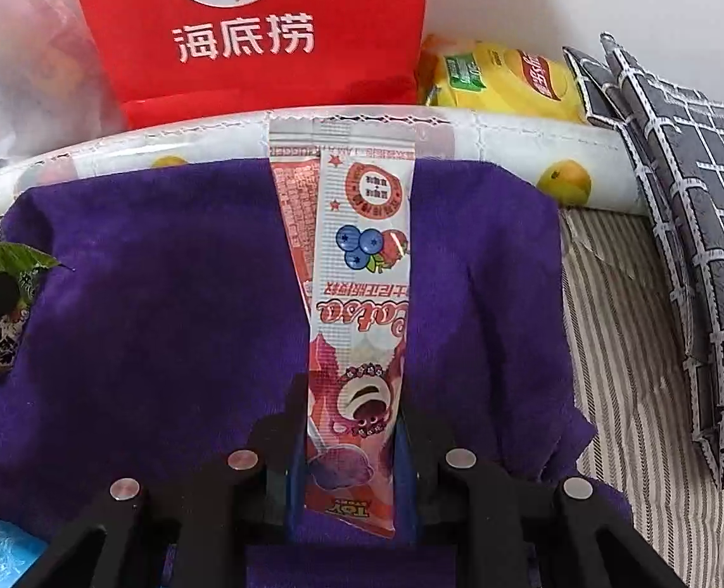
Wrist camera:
The estimated depth of the spot at pixel (x=599, y=176) from the camera is 0.211 m.
The estimated depth of the spot at pixel (x=334, y=524) from the camera is 0.138 m.
The estimated depth of the spot at pixel (x=570, y=382) from the camera is 0.138 m.
The estimated depth of the spot at pixel (x=217, y=399) from the camera is 0.166 m.
The estimated depth of the spot at pixel (x=57, y=133) from the camera is 0.225 m.
The estimated depth of the spot at pixel (x=429, y=424) from the camera is 0.094 m.
